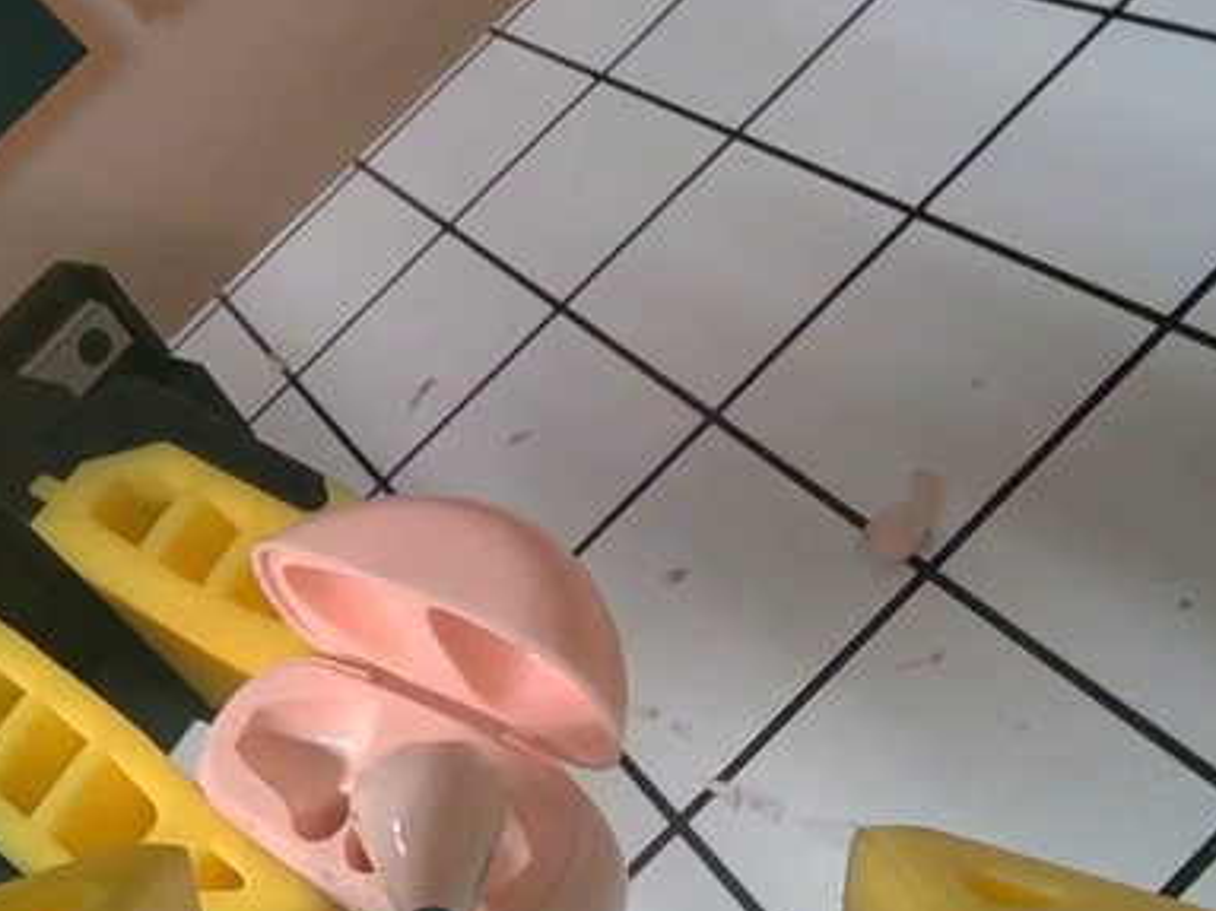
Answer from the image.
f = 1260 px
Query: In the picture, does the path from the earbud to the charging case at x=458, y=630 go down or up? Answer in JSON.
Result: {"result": "up"}
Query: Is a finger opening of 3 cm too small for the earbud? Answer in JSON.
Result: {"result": false}
